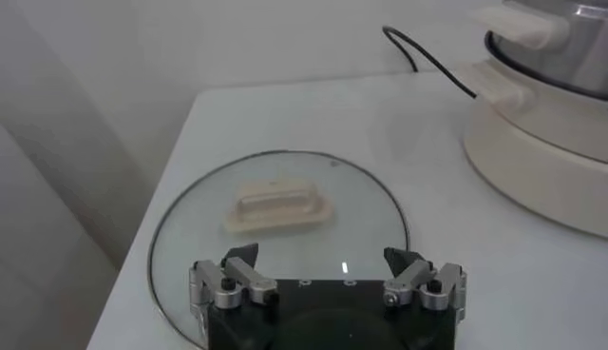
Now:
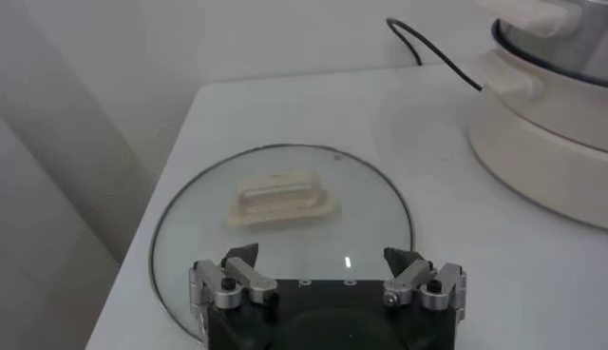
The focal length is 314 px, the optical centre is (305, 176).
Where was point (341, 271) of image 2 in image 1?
[339, 274]
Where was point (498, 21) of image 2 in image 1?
[490, 33]
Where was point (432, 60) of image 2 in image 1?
[427, 67]
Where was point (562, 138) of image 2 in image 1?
[553, 146]
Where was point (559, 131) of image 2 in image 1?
[549, 140]
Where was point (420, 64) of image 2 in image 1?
[415, 70]
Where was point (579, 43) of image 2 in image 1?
[567, 55]
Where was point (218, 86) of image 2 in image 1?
[216, 92]
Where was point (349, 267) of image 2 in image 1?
[345, 272]
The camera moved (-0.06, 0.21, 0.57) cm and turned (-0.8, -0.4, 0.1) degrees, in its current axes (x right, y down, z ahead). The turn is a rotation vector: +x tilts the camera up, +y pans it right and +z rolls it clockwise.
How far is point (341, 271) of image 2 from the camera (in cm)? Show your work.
Same point in image 1: (339, 274)
Lens distortion: small
Without the rotation = (339, 274) rotated by (0.8, 0.4, -0.1) degrees = (341, 269)
Parallax in y = 269 − 271 = -2 px, too small to triangulate
Estimated depth ≈ 29.8 cm
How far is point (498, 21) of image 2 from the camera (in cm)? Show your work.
Same point in image 1: (490, 33)
Lens distortion: small
Without the rotation = (490, 33) rotated by (0.8, 0.4, -0.1) degrees = (494, 27)
Parallax in y = 27 − 21 = 6 px, too small to triangulate
Estimated depth ≈ 36.0 cm
